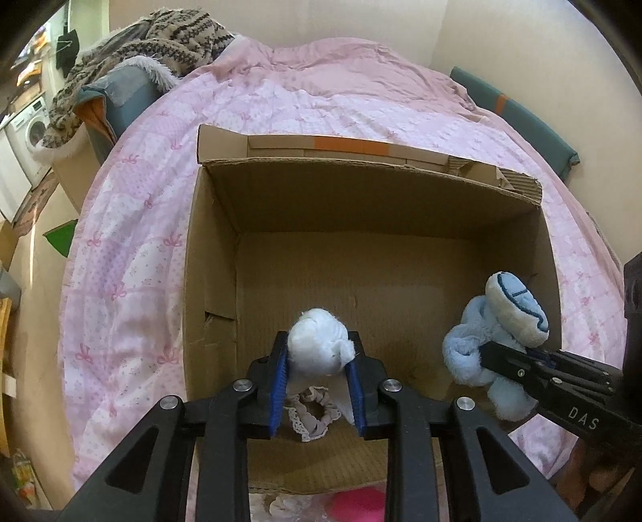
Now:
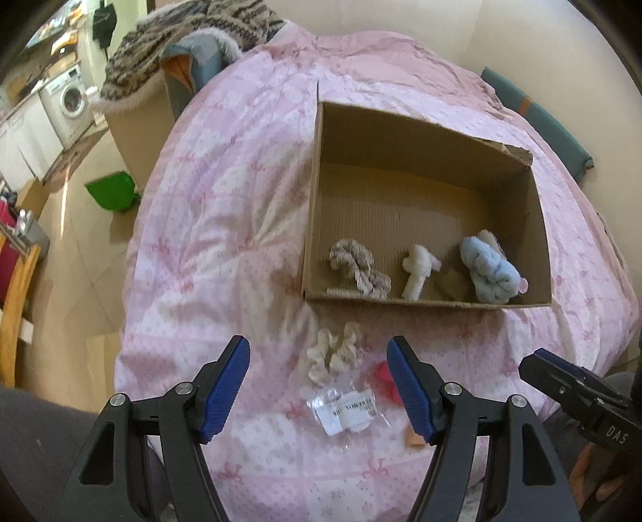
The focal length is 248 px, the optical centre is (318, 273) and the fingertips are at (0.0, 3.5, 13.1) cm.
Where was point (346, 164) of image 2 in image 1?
[273, 232]
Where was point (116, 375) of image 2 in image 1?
[75, 485]
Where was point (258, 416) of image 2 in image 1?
out of view
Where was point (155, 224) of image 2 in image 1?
[72, 328]
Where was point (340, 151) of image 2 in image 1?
[258, 217]
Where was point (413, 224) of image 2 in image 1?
[375, 309]
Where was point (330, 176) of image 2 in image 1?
[252, 255]
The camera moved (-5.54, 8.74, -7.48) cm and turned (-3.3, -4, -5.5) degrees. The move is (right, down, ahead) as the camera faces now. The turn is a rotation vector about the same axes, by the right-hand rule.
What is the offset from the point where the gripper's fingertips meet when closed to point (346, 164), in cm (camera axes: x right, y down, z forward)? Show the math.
Match in image 1: (273, 232)
Lens distortion: too large to triangulate
Depth ≈ 29.6 cm
Right of the camera ≈ 3.6 cm
Down from the camera ≈ -14.0 cm
Offset = (right, down, depth) - fingertips = (3.6, -14.0, 29.6) - (0.0, 3.5, 13.1) = (3.6, -17.5, 16.5) cm
Between the fingers? no
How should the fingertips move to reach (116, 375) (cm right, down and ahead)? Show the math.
Match in image 1: (75, 485)
Lens distortion: too large to triangulate
Depth ≈ 17.4 cm
Right of the camera ≈ -20.7 cm
Down from the camera ≈ 10.5 cm
Offset = (right, down, depth) - fingertips = (-20.7, 10.5, 17.4) - (0.0, 3.5, 13.1) = (-20.7, 7.0, 4.3) cm
Between the fingers? no
